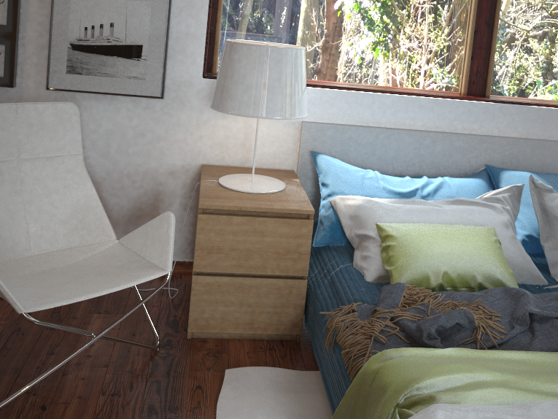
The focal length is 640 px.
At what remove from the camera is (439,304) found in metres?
2.09

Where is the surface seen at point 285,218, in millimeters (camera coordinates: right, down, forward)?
(25, 31, 2418)

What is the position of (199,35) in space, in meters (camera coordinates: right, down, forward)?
(-0.36, -0.77, 2.79)

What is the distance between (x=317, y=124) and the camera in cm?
293

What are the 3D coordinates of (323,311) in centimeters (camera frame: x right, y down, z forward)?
(16, 34, 234)

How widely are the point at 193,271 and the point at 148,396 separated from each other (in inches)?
17.9

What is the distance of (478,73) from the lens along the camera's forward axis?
10.2 ft

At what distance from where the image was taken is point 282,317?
8.28 ft

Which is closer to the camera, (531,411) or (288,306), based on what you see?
(531,411)

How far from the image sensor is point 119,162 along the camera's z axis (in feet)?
9.60

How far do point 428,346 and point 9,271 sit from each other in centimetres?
139

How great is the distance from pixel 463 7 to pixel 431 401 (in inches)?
82.5

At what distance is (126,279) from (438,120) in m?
1.64

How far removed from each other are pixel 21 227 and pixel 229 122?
98 cm

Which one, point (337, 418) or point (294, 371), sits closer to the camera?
point (337, 418)

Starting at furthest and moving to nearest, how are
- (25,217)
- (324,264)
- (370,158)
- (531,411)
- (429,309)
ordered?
(370,158), (324,264), (25,217), (429,309), (531,411)

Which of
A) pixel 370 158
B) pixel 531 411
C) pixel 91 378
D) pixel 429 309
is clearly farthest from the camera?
pixel 370 158

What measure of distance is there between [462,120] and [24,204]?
6.44 feet

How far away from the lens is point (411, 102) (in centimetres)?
298

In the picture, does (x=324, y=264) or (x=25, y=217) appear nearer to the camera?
(x=25, y=217)

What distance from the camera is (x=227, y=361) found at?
2404 mm

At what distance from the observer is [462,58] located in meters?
3.08

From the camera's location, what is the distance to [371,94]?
9.67 ft
